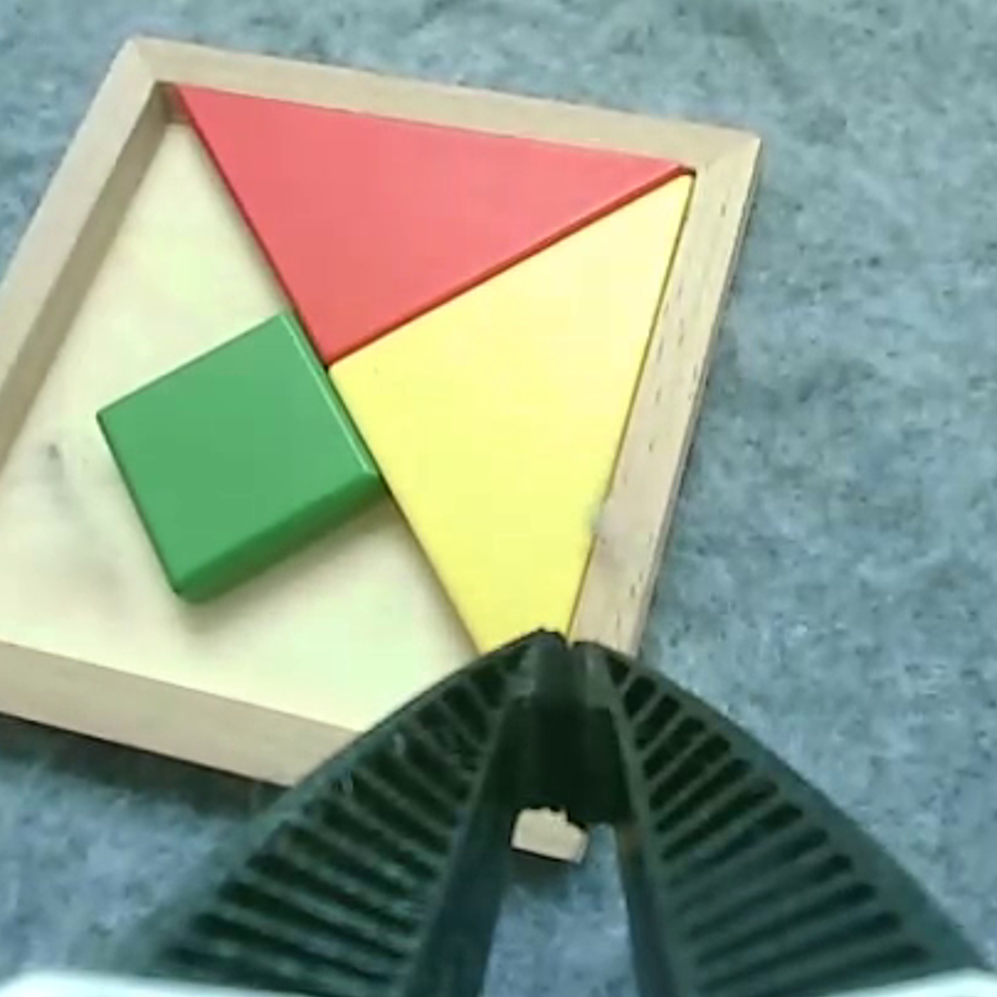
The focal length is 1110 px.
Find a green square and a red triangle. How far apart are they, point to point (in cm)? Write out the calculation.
Green square: pixel (235, 452), depth: about 17.1 cm
Red triangle: pixel (401, 196), depth: about 18.8 cm
Difference across the image: about 4.8 cm
Depth difference = 18.8 - 17.1 = 1.7 cm
Total distance = sqrt(difference across the image^2 + depth difference^2) = sqrt(4.8^2 + 1.7^2) = 5.1 cm
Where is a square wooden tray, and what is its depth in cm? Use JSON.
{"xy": [702, 344], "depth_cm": 17.4}
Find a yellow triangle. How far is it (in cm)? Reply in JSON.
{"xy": [514, 430], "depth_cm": 17.0}
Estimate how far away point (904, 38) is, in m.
0.203
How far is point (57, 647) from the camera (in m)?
0.169
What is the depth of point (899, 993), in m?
0.076
